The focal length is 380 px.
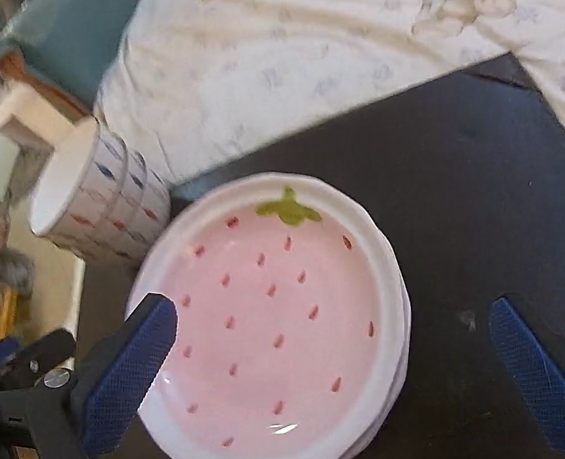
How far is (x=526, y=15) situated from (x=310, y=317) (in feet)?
1.009

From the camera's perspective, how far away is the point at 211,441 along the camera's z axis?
0.691 ft

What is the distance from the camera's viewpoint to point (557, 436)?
0.193 feet

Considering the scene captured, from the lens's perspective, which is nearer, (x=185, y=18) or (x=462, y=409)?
(x=462, y=409)

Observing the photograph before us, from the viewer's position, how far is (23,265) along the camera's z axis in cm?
147.1

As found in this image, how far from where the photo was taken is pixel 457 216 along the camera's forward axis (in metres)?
0.226

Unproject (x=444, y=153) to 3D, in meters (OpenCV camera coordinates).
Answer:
(0.114, -0.052, 0.248)

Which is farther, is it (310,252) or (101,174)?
(101,174)

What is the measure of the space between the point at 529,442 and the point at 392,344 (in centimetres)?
10.0

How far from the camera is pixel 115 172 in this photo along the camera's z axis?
0.281 meters

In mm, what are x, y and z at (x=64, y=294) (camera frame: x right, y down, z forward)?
(-828, 260, 1266)

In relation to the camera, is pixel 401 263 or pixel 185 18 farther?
pixel 185 18

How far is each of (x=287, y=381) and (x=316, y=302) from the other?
5.2cm

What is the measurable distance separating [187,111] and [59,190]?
0.206 meters

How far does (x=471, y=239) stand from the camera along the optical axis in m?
0.215

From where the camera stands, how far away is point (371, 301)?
0.653 ft

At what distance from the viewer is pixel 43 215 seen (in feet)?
0.906

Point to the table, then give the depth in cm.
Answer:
(490, 210), 21.6 cm
